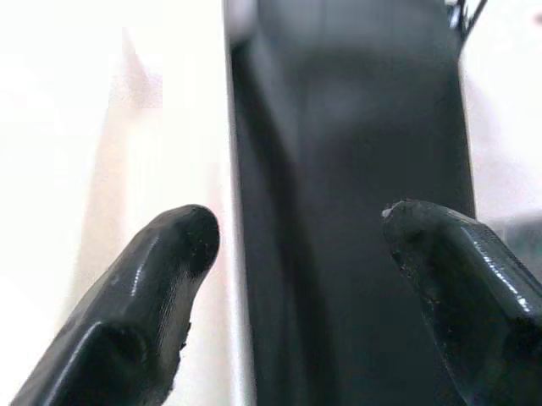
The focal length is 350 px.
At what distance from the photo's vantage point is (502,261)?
6.1cm

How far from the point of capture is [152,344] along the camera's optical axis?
6.0 centimetres

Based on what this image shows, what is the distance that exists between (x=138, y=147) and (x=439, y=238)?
14.1 cm

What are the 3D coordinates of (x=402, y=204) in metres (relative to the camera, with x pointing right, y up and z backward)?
(0.034, -0.001, -0.093)

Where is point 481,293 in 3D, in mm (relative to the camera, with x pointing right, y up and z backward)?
(36, -16, -61)

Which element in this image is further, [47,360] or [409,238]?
[409,238]

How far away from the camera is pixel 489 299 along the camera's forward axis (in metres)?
0.059

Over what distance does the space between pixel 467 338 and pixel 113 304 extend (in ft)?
0.210

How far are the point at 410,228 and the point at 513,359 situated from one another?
3.4 centimetres

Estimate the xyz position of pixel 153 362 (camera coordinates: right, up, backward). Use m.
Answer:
(-0.022, -0.029, -0.062)

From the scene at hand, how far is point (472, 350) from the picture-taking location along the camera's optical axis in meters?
0.063

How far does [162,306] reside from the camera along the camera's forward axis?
0.063 m

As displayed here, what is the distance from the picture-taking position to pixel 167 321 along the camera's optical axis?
6.5cm

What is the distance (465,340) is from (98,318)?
0.066m

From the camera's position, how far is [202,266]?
0.090m

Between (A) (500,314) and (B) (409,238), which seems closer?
(A) (500,314)

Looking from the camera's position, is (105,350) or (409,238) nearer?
(105,350)

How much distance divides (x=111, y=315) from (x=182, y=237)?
2.5cm

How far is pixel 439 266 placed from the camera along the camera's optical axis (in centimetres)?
7.2

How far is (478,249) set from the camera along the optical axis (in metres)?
0.063
